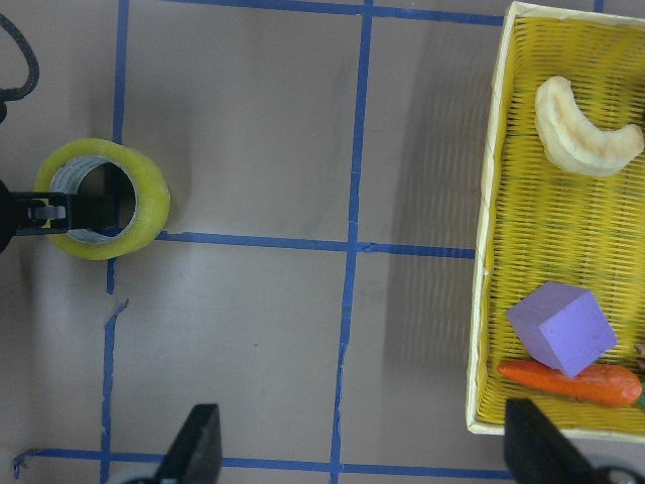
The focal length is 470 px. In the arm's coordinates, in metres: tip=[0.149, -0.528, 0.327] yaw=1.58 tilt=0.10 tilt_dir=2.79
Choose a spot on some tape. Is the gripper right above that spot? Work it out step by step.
Tape: at (71, 163)
Spot straight below the gripper: (328, 297)
Gap right in the picture ≈ -0.233 m
Gap up in the picture ≈ 0.134 m
Picture right, in the arm's axes = (cos(yaw), sin(yaw)) = (cos(1.58), sin(1.58)) = (-0.009, 1.000)
Picture up, in the arm's axes = (-sin(yaw), cos(yaw)) = (-1.000, -0.009)
Move = gap right × picture right + gap up × picture up = -0.233 × (-0.009, 1.000) + 0.134 × (-1.000, -0.009) = (-0.132, -0.234) m
New position = tip + move = (0.149, -0.528) + (-0.132, -0.234) = (0.017, -0.762) m
Length of the move = √((-0.132)² + (-0.234)²) = 0.269 m
Lined up (within 0.02 m)? 0.269 ≥ 0.02, so no
